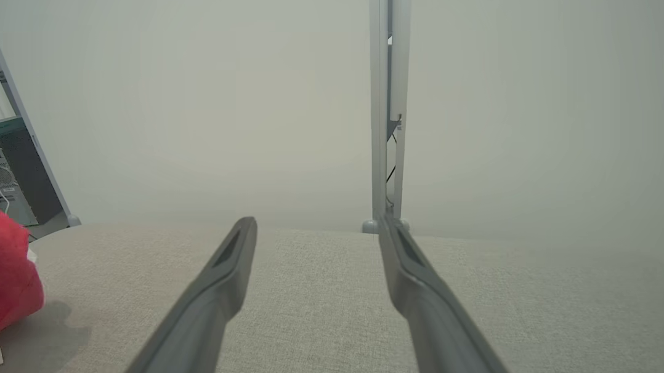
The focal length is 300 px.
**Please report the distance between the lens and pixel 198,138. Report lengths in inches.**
29.8 inches

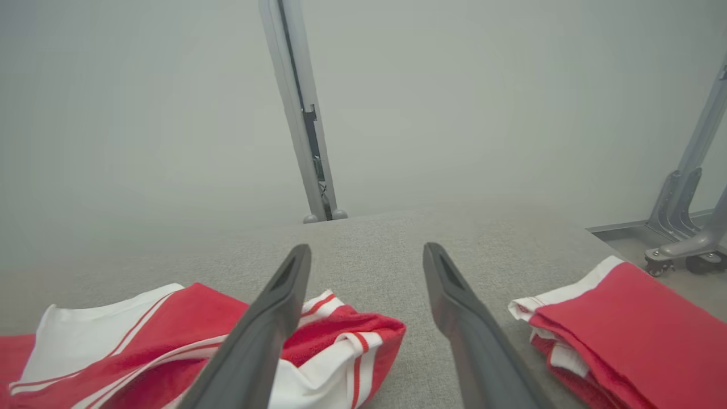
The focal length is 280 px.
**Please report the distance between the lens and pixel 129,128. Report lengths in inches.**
23.1 inches

